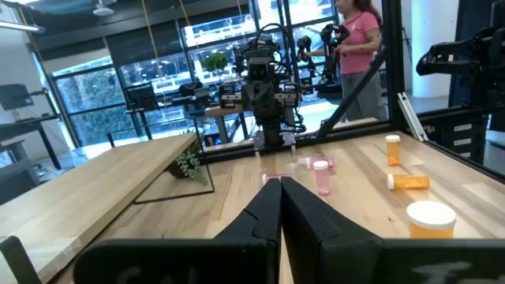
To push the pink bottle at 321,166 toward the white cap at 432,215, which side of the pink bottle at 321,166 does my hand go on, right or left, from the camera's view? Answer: left
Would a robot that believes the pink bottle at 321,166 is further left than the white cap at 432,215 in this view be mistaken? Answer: no
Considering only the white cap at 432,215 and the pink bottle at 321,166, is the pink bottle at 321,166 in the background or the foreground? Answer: the background
